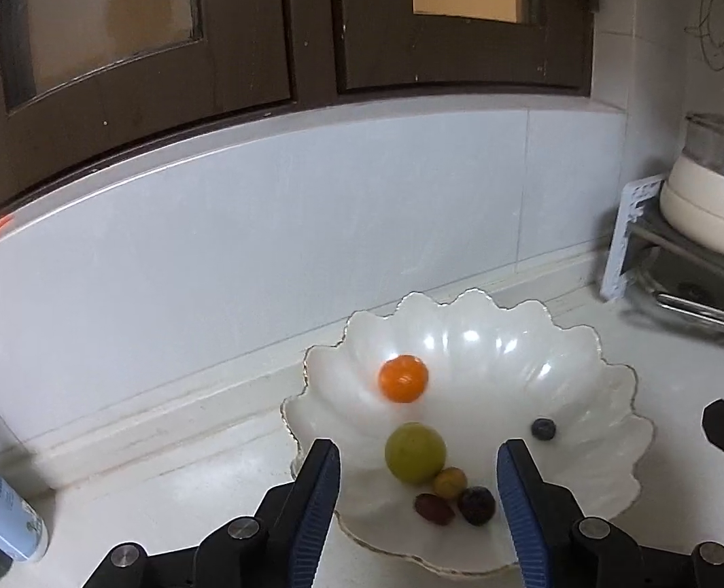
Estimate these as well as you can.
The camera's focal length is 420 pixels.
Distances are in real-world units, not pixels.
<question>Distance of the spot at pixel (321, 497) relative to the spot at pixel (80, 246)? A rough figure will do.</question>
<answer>About 11 inches</answer>
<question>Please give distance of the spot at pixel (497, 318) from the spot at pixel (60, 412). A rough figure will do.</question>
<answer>About 18 inches</answer>
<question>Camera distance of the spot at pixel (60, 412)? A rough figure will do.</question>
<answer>About 12 inches</answer>
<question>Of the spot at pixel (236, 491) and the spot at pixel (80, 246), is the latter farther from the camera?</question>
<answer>No</answer>
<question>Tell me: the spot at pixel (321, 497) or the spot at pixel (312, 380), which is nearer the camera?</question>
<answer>The spot at pixel (321, 497)</answer>
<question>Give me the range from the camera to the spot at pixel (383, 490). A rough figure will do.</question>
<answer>About 12 inches</answer>
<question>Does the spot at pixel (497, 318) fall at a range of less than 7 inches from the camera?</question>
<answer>No</answer>
